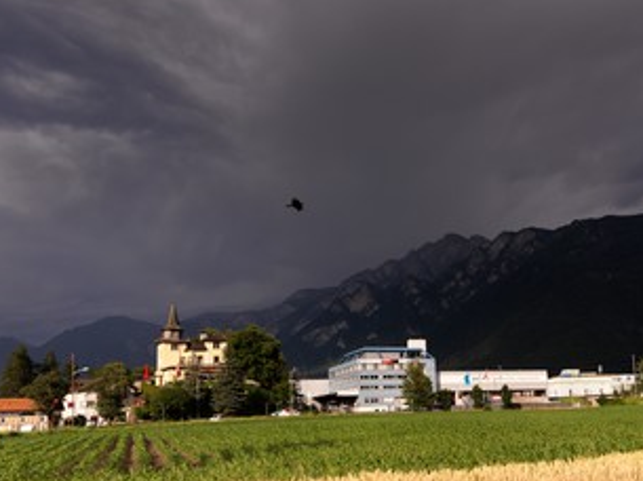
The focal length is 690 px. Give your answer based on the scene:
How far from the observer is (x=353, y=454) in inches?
1166

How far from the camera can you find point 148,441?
58.3 metres

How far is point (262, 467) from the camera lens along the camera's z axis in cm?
2493

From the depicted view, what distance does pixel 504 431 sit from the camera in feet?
150

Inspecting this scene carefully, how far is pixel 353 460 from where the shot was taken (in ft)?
86.8

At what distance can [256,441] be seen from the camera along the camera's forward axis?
4460cm

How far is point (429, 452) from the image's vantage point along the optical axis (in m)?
29.9

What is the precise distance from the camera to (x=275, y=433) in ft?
183

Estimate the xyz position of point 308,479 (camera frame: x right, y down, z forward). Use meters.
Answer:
(-0.31, 6.33, 17.85)

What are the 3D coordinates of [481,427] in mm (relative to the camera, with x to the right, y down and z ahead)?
(12984, 15349, 53808)

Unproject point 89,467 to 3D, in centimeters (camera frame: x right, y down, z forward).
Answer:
(-1059, 1077, 3359)

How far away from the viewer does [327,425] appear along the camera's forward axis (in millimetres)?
74691

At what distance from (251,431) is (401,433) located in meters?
19.3

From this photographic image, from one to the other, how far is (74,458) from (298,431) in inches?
922

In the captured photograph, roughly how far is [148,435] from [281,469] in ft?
170
